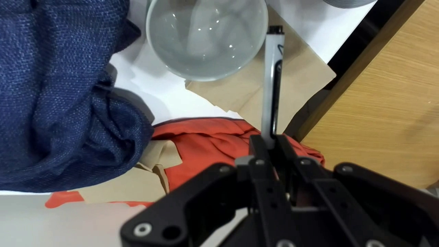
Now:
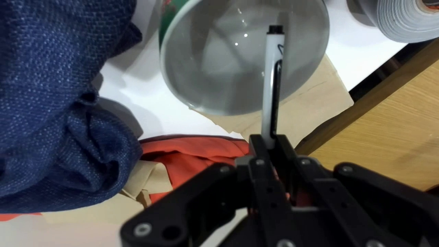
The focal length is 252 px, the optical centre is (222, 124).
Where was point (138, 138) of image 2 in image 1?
[151, 123]
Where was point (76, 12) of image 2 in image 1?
[90, 14]
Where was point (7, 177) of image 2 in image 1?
[53, 153]
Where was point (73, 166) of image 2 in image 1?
[100, 141]
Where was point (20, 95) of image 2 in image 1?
[58, 82]
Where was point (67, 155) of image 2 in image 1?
[95, 133]
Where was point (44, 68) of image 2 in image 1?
[73, 60]
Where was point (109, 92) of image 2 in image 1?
[122, 83]
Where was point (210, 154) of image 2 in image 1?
[212, 131]
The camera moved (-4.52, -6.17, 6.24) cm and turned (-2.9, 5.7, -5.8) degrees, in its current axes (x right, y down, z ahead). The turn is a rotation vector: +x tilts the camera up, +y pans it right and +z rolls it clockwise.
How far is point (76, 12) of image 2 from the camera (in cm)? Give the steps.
Same point in image 1: (90, 14)
Lens distortion: small
With the camera's turn undone = (90, 14) rotated by (2.9, -5.7, 5.8) degrees = (66, -24)
Shift in y = -24 - 12 = -36 px
Pixels from centre = -24 - 124 = -148 px
Depth = (focal length × move down - pixels from centre × move ahead) / shift = (252 × (-6.17) - (-148) × 6.24) / (-36) = (-1554.84 - (-923.52)) / (-36) = -631.32 / (-36) = 17.5 cm
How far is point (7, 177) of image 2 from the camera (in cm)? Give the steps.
Same point in image 1: (53, 153)
Lens distortion: small
With the camera's turn undone = (53, 153) rotated by (2.9, -5.7, 5.8) degrees = (13, 122)
Shift in y = 122 - 177 = -55 px
Pixels from centre = 122 - 124 = -2 px
Depth = (focal length × move down - pixels from centre × move ahead) / shift = (252 × (-6.17) - (-2) × 6.24) / (-55) = (-1554.84 - (-12.48)) / (-55) = -1542.36 / (-55) = 28.0 cm
